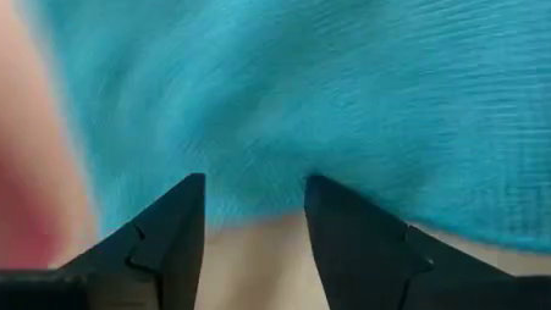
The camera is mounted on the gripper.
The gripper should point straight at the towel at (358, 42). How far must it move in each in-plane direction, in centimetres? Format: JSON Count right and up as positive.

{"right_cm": 2.1, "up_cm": 4.2}

